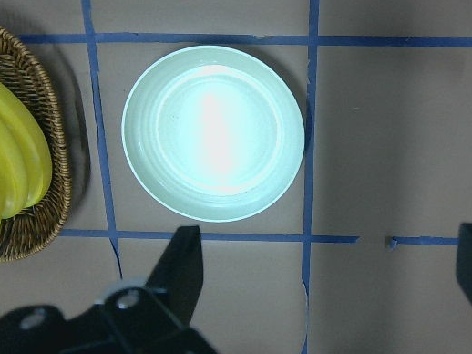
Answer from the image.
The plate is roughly 7.7 inches across.
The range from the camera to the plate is 18.7 inches.
